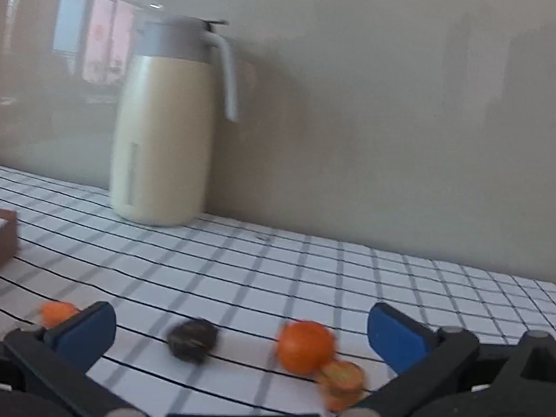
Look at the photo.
If this photo were flipped top-to-bottom, would the dark fruit at column 192, row 338 be to the left or right of the orange chunk?
left
If the image is rotated 180 degrees, which side of the dark fruit at column 192, row 338 does the orange chunk end up on: right or left?
left
